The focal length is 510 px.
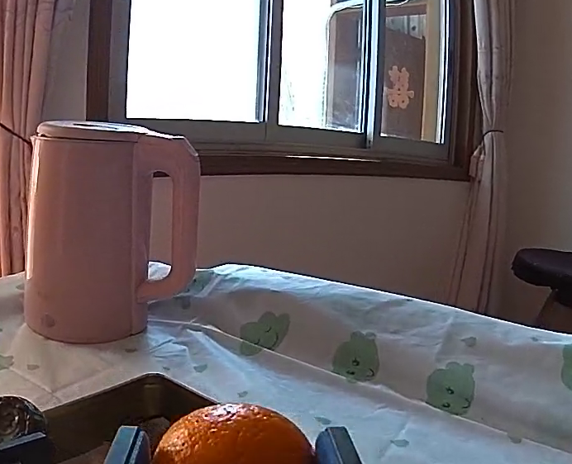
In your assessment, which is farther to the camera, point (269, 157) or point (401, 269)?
point (401, 269)

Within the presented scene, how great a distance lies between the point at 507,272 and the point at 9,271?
218.8cm

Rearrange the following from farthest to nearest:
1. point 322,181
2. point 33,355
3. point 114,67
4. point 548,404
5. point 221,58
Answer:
point 322,181 > point 221,58 > point 114,67 > point 33,355 > point 548,404

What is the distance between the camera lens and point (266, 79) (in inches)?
62.47

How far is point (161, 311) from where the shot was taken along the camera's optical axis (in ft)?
1.815

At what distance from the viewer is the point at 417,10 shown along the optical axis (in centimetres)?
216.2

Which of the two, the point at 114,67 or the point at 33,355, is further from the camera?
the point at 114,67

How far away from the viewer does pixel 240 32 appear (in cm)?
153.7

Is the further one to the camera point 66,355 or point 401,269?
point 401,269

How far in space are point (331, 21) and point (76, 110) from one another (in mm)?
1077

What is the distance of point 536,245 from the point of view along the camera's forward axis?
2385 millimetres

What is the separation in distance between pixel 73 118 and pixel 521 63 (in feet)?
7.361

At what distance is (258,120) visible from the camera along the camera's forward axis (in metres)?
1.608

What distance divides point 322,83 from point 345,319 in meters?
1.495

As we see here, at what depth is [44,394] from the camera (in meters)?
0.363

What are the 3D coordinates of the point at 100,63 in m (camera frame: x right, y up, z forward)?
(-0.445, 0.434, 1.157)

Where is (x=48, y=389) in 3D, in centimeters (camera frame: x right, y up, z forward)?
(-19.5, -12.6, 37.0)

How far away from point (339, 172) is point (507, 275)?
3.766ft

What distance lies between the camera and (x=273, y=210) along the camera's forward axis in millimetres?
1609

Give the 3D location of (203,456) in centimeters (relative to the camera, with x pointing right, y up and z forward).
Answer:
(-1.8, -5.0, 10.5)

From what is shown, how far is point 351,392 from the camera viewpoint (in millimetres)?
418

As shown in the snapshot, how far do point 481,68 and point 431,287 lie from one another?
1067mm

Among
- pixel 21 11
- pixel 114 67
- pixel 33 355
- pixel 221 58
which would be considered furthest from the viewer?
pixel 221 58
